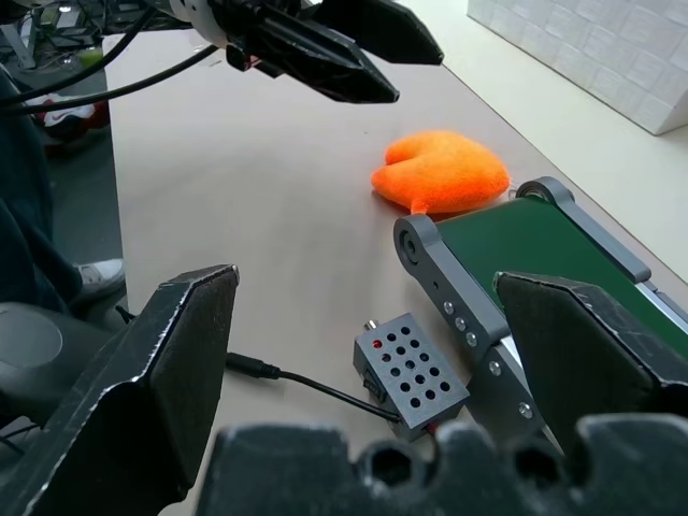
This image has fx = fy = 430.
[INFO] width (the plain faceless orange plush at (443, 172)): 4.0 in
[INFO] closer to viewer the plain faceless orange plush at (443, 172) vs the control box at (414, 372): The control box
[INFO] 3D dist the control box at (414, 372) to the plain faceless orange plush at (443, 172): 6.4 in
